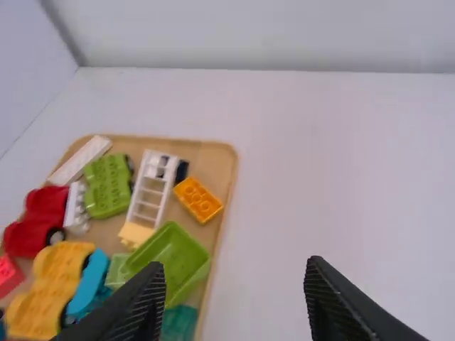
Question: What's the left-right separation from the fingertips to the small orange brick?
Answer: left 44 millimetres

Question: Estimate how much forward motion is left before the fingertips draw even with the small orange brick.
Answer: about 219 millimetres

